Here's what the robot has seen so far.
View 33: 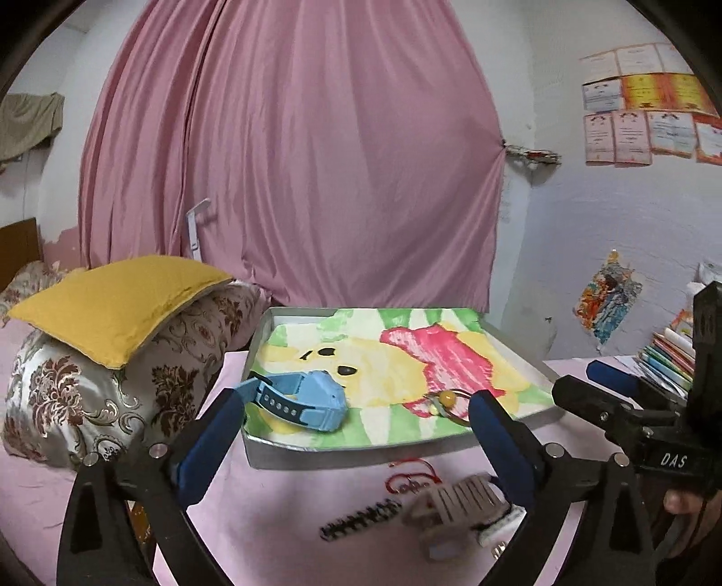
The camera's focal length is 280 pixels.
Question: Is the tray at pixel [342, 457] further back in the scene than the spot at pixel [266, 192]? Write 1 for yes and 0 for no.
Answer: 0

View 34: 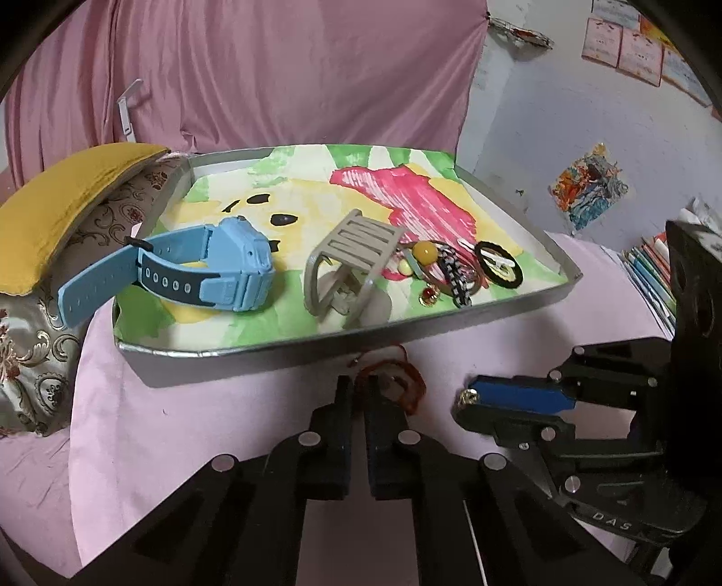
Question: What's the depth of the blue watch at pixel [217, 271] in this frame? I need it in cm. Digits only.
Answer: 11.0

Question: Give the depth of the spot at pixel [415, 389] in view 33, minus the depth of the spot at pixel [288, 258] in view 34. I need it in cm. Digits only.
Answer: 11.0

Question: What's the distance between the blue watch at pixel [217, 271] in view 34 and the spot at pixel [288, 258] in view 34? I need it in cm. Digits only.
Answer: 7.5

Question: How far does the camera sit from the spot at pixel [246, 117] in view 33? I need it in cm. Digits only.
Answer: 97.6

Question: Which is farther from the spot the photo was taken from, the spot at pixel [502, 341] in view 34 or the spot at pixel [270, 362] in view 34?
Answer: spot at pixel [502, 341] in view 34

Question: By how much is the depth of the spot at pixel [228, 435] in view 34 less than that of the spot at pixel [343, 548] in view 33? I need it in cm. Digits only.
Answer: 2.1

